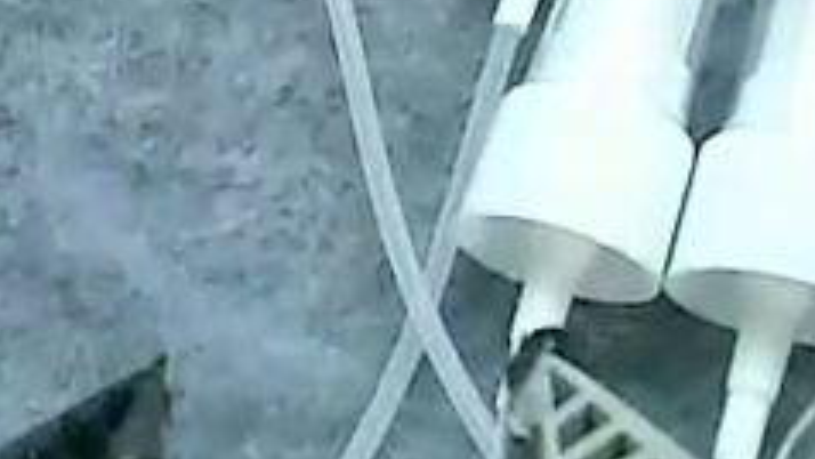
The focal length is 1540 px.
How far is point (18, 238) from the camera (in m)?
0.188
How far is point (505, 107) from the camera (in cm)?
16.6
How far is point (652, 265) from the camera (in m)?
0.160
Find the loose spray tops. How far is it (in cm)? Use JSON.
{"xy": [624, 104], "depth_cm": 16.5}
